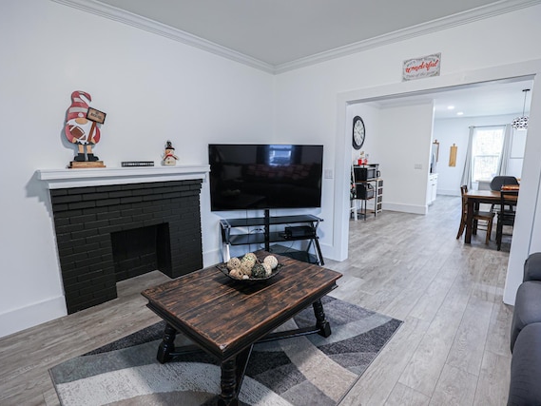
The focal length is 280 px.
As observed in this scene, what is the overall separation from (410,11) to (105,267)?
364 centimetres

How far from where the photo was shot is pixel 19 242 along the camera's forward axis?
224 cm

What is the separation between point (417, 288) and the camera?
9.78 ft

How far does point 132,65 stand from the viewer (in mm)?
2721

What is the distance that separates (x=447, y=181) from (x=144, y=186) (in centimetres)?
986

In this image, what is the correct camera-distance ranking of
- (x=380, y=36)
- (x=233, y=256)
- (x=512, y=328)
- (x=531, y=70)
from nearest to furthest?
1. (x=512, y=328)
2. (x=531, y=70)
3. (x=380, y=36)
4. (x=233, y=256)

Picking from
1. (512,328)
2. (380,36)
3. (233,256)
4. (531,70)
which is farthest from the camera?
(233,256)

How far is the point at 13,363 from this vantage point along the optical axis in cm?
191

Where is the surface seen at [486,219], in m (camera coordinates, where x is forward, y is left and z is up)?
(4.42, -3.40, -0.25)

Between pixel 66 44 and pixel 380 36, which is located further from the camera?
pixel 380 36

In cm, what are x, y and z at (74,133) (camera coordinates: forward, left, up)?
(235, 165, 58)

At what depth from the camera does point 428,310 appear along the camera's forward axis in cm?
256

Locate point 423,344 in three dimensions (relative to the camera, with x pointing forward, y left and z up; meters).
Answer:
(2.10, -1.14, -1.06)

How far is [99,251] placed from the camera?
2.57 m

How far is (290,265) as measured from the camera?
2.29 metres

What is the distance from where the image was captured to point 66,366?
6.17 ft

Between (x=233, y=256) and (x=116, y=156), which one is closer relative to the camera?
(x=116, y=156)

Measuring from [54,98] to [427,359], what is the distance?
3472 millimetres

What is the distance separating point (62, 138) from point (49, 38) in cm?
78

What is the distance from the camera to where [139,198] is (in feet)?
9.12

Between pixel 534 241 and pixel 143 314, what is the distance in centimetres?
350

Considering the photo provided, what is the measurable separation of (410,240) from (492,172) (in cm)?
617

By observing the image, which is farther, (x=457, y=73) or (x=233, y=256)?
(x=233, y=256)
